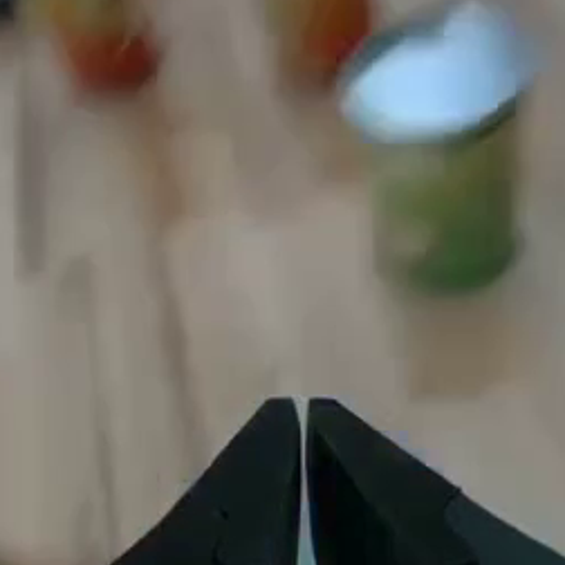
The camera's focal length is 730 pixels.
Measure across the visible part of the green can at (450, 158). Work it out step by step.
Physical span ≈ 11.5 cm
Opposite edges: (415, 16), (483, 286)
Span in pixels = sqrt((483 - 415)^2 + (286 - 16)^2) = 278 px
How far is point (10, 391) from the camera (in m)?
0.359
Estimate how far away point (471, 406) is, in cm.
29.0
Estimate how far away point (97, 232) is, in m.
0.407
